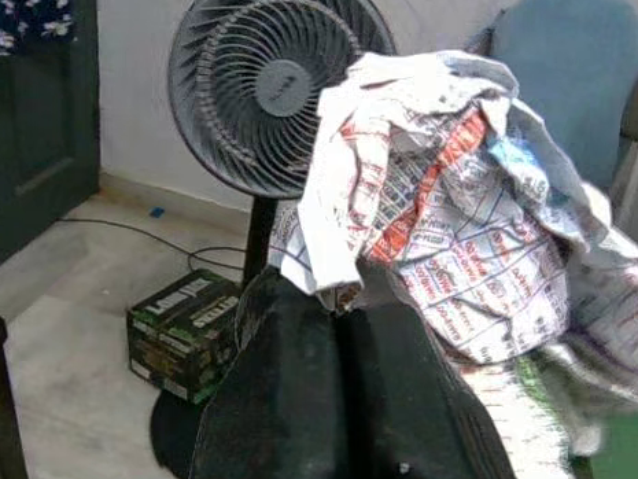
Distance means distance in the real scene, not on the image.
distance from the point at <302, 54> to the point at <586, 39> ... 0.707 m
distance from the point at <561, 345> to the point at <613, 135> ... 1.079 m
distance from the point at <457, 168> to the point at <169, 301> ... 0.975 m
